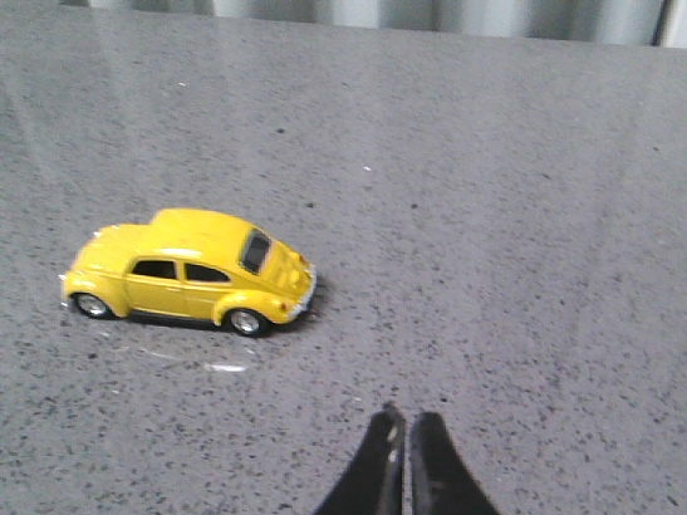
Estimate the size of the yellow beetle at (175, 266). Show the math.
Actual size: about 10.4 cm
Edges: (77, 255), (315, 283)
Size in pixels = sqrt((315 - 77)^2 + (283 - 255)^2) = 240 px
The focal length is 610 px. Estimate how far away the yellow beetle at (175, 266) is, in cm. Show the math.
Depth = focal length * actual size / size in pixels = 610 * 10.4 / 240 = 26.4 cm
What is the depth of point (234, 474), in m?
0.22
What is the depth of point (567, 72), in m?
0.52
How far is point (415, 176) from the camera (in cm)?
38.1
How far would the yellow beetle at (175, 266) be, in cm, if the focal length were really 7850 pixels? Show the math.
Depth = focal length * actual size / size in pixels = 7850 * 10.4 / 240 = 340.2 cm
